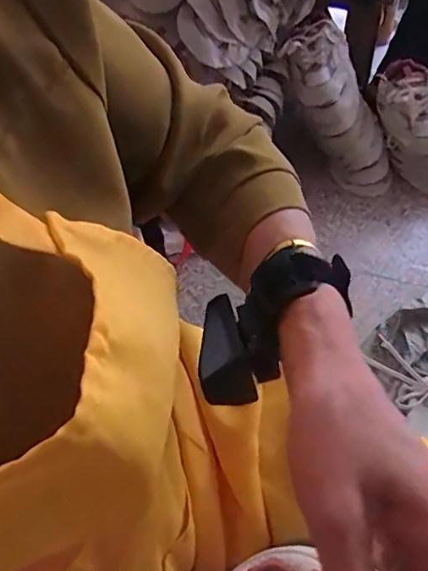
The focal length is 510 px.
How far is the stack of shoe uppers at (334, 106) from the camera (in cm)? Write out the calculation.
Edges: (304, 21), (374, 197)
Physical span ~ 37.4 cm
Span in pixels = sqrt((374 - 304)**2 + (197 - 21)**2) = 189 px
Distance from the camera = focal length * physical span / span in pixels = 510 * 37.4 / 189 = 100.9 cm
